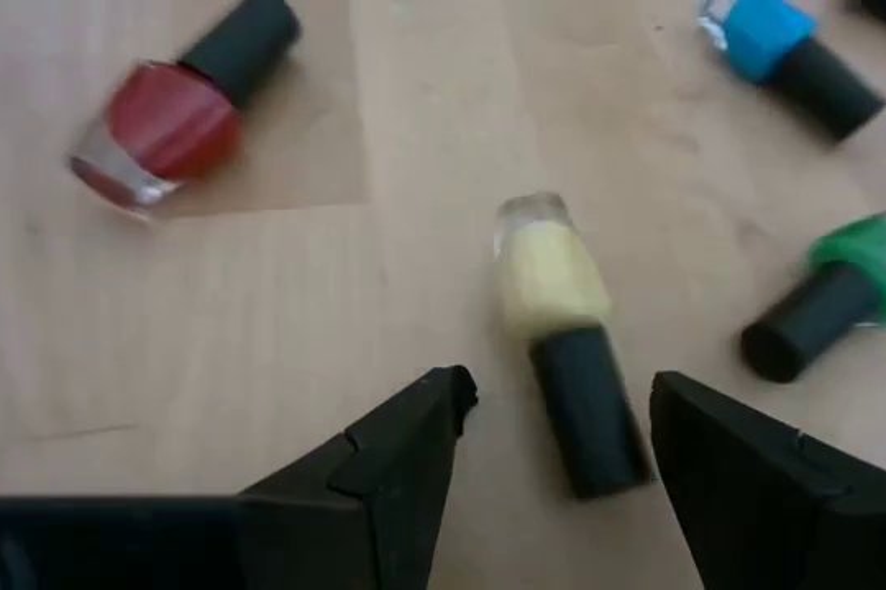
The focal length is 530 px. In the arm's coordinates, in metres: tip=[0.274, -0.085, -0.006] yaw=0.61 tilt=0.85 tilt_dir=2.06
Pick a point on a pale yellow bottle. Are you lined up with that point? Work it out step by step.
Pale yellow bottle: at (547, 279)
Where the gripper would land, going straight down: (547, 390)
Offset right in the picture ≈ -0.002 m
Offset up in the picture ≈ 0.020 m
Picture right, in the arm's axes = (cos(yaw), sin(yaw)) = (cos(0.61), sin(0.61)) = (0.820, 0.573)
Picture up, in the arm's axes = (-sin(yaw), cos(yaw)) = (-0.573, 0.820)
Move = offset right × picture right + offset up × picture up = -0.002 × (0.820, 0.573) + 0.020 × (-0.573, 0.820) = (-0.013, 0.015) m
Goal = tip + move = (0.274, -0.085) + (-0.013, 0.015) = (0.261, -0.070) m
Distance to move = √((-0.013)² + 0.015²) = 0.01985 m
Lined up (within 0.02 m)? 0.01985 < 0.02, so yes
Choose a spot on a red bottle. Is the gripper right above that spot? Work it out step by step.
Red bottle: at (166, 102)
Where the gripper would land, going straight down: (547, 390)
Offset right in the picture ≈ -0.086 m
Offset up in the picture ≈ 0.058 m
Picture right, in the arm's axes = (cos(yaw), sin(yaw)) = (cos(0.61), sin(0.61)) = (0.820, 0.573)
Picture up, in the arm's axes = (-sin(yaw), cos(yaw)) = (-0.573, 0.820)
Move = offset right × picture right + offset up × picture up = -0.086 × (0.820, 0.573) + 0.058 × (-0.573, 0.820) = (-0.104, -0.002) m
Goal = tip + move = (0.274, -0.085) + (-0.104, -0.002) = (0.170, -0.087) m
Distance to move = √((-0.104)² + (-0.002)²) = 0.104 m
Lined up (within 0.02 m)? 0.104 ≥ 0.02, so no
